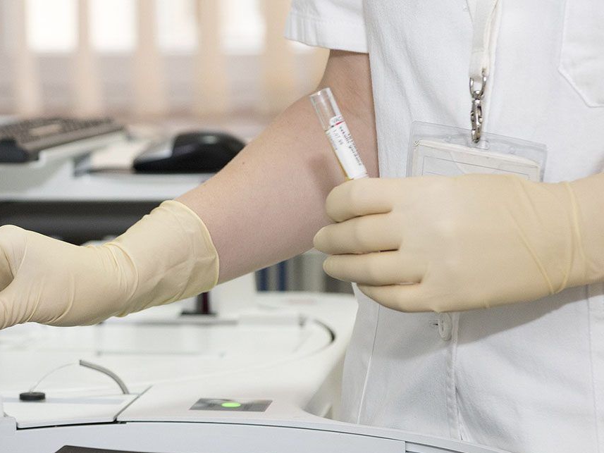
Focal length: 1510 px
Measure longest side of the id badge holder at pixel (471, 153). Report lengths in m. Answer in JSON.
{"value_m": 0.09}

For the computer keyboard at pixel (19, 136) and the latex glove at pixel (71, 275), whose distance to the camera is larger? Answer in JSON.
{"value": "computer keyboard"}

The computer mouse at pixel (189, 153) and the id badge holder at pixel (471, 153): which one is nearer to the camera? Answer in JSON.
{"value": "id badge holder"}

